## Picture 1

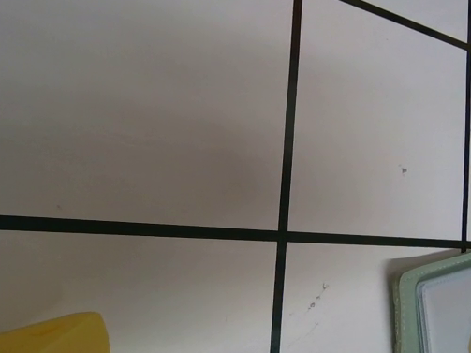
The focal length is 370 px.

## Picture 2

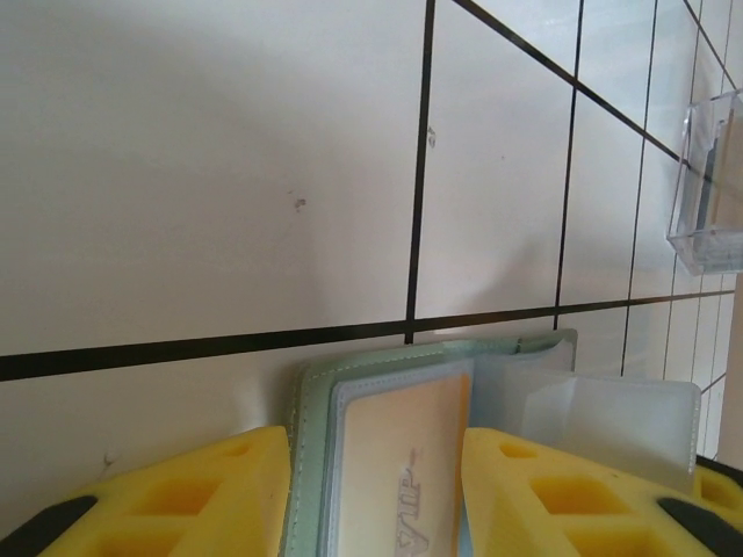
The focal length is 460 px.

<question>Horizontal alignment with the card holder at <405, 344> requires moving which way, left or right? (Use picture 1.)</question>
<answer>right</answer>
